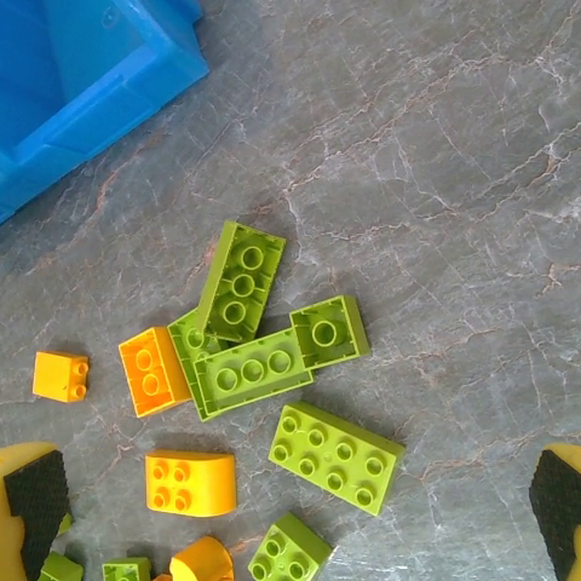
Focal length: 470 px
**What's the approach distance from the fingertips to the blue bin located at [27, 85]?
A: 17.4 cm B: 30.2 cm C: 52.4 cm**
B: 30.2 cm

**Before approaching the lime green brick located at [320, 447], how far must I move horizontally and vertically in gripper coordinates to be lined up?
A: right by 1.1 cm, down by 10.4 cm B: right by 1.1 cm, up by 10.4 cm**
A: right by 1.1 cm, down by 10.4 cm

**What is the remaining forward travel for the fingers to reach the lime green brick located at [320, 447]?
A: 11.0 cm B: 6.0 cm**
A: 11.0 cm

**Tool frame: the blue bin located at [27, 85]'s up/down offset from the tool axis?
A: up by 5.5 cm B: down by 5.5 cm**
A: up by 5.5 cm

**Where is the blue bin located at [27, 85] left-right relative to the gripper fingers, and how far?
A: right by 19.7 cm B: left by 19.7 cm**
B: left by 19.7 cm

